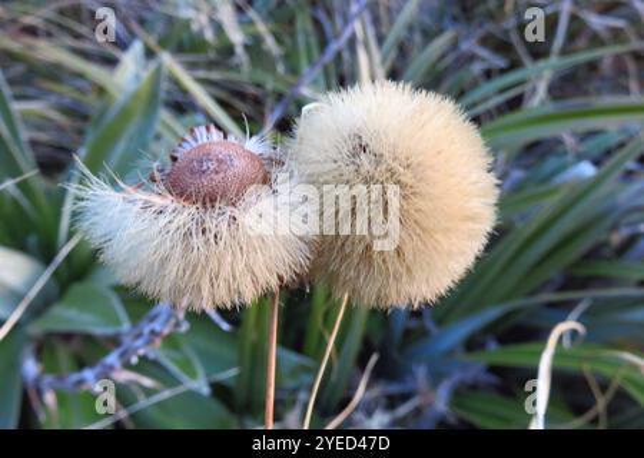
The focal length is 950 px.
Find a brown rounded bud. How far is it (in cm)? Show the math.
Position in the image: (215, 173)
Endpoints: (165, 179), (264, 168)
Apparent size = sqrt((264 - 165)^2 + (179 - 168)^2) = 100 px
Actual size ≈ 1.7 cm
Depth = focal length * actual size / apparent size = 950 * 1.7 / 100 = 16.1 cm
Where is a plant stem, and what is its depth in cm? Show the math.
Position in the image: (272, 361)
Endpoints: (268, 428), (278, 289)
Apparent size = sqrt((278 - 268)^2 + (428 - 289)^2) = 139 px
Actual size ≈ 2.4 cm
Depth = focal length * actual size / apparent size = 950 * 2.4 / 139 = 16.4 cm
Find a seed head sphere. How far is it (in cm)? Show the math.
Position in the image: (196, 226)
Endpoints: (76, 218), (305, 238)
Apparent size = sqrt((305 - 76)^2 + (238 - 218)^2) = 230 px
Actual size ≈ 3.9 cm
Depth = focal length * actual size / apparent size = 950 * 3.9 / 230 = 16.1 cm
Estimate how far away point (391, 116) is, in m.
0.161
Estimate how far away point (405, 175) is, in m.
0.157
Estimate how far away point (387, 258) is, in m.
0.159
